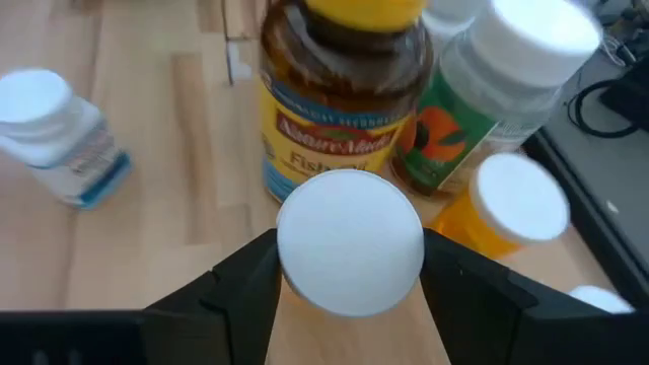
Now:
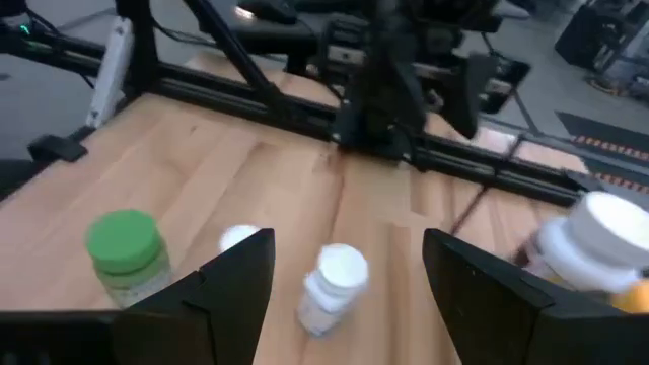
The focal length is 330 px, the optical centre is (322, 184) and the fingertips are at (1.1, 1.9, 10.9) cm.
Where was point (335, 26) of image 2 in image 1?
out of view
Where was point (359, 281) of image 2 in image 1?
[56, 108]
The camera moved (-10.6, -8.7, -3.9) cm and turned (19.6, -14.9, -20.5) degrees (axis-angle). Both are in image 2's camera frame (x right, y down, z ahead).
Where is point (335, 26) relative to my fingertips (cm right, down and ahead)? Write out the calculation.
In image 1: out of view, so can't triangulate
Estimated depth ≈ 26.0 cm
Right of the camera = (x - centre x) * depth / focal length = (335 - 322) * 26.0 / 330 = 1.0 cm
Down from the camera = (y - centre y) * depth / focal length = (26 - 184) * 26.0 / 330 = -12.4 cm
Offset = (right, down, depth) - fingertips = (1.0, -12.4, 26.0) - (1.1, 1.9, 10.9) = (-0.1, -14.3, 15.1) cm
Between the fingers? no
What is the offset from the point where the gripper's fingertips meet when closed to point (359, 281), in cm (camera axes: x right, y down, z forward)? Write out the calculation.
In image 1: (56, 108)
Lens distortion: small
With the camera's turn undone = (56, 108) rotated by (-19.6, 14.9, 20.5) degrees = (199, 165)
Disparity in x = 199 - 359 = -160 px
Pixels from centre = 199 - 322 = -123 px
Depth = (focal length * move right - pixels from centre * move ahead) / disparity = (330 * (-10.6) - (-123) * (-3.9)) / (-160) = (-3498 - 479.7) / (-160) = -3977.7 / (-160) = 24.9 cm
Right of the camera = (x - centre x) * depth / focal length = (359 - 322) * 24.9 / 330 = 2.8 cm
Down from the camera = (y - centre y) * depth / focal length = (281 - 184) * 24.9 / 330 = 7.3 cm
Offset = (right, down, depth) - fingertips = (2.8, 7.3, 24.9) - (1.1, 1.9, 10.9) = (1.7, 5.4, 14.0) cm
Between the fingers? no
